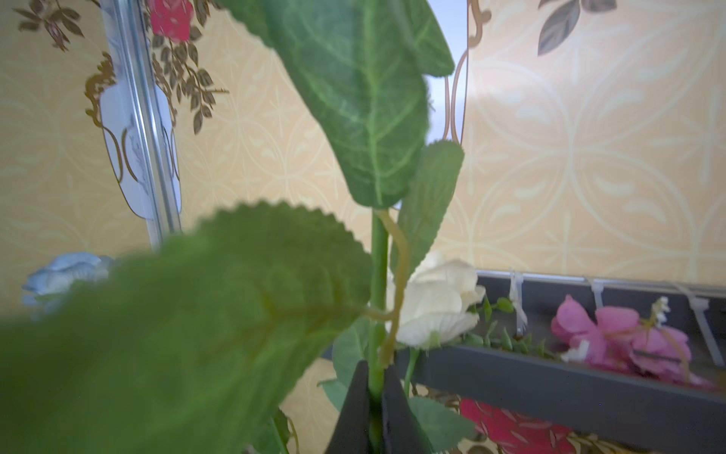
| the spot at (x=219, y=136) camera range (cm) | 45.2 |
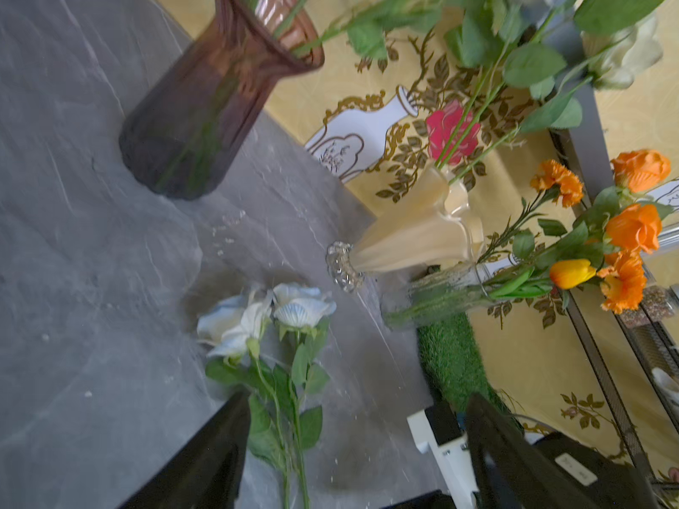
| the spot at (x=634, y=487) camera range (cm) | 16.8 |
